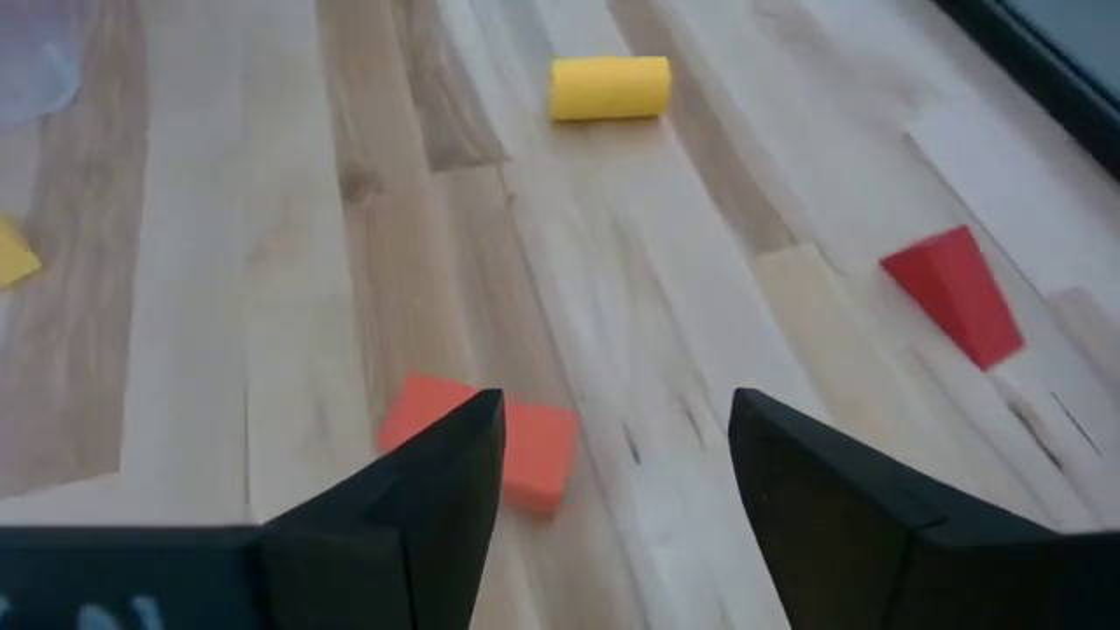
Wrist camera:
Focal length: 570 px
[request] Report the depth value at the yellow cylinder. (Unit: cm) Round it. Leave out the unit.
[reply] 29
[request] Not the length, the width: how wide is the yellow cylinder in cm? Round it. Leave out the unit.
[reply] 3
[request] Please tell me how long the yellow cylinder is. (Unit: cm) Round it. Leave out the unit.
[reply] 6
[request] How far is the red wedge from me, looking through this camera in cm? Round it. Leave out the unit.
[reply] 25
